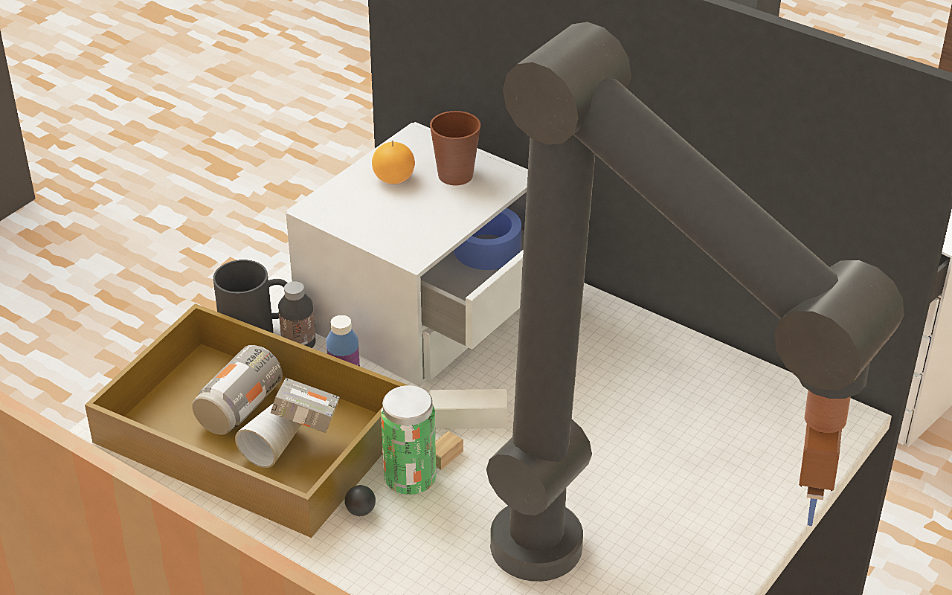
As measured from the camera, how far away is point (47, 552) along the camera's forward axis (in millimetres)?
1890

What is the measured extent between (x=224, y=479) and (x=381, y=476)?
0.733 feet

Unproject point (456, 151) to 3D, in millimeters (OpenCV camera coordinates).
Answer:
(-30, -219, 2429)

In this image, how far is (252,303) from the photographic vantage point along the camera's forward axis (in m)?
2.454

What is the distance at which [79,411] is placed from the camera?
3749 mm

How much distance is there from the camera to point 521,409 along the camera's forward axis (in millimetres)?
1997

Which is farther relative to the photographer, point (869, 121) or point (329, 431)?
point (329, 431)

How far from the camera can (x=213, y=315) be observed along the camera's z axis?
8.065ft

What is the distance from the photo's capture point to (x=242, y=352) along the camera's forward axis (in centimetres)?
239.3

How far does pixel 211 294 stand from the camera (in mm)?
4085

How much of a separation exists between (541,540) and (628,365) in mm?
438

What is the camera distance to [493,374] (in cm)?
246.5

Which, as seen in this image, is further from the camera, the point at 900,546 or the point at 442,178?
the point at 900,546

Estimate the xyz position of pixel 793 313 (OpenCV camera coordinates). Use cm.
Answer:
(31.9, 1.6, 162.2)

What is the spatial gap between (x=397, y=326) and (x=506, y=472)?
0.417 m

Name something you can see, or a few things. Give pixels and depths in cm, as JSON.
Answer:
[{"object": "bottle", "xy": [297, 315], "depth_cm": 245.5}, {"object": "cup", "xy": [455, 146], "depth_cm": 242.2}]

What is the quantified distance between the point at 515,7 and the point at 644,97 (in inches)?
9.52

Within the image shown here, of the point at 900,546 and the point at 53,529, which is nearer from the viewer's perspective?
the point at 53,529
